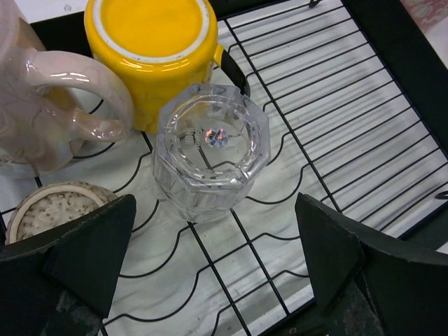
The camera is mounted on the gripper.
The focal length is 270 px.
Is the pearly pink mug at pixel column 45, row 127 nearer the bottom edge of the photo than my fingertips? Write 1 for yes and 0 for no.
0

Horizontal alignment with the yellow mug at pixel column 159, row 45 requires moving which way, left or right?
left

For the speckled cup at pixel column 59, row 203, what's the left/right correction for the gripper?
left 99 millimeters

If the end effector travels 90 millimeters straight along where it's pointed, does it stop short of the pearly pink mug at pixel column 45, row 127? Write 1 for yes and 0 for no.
0

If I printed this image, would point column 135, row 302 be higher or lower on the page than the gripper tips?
lower

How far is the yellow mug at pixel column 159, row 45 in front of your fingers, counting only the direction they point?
~83 millimeters

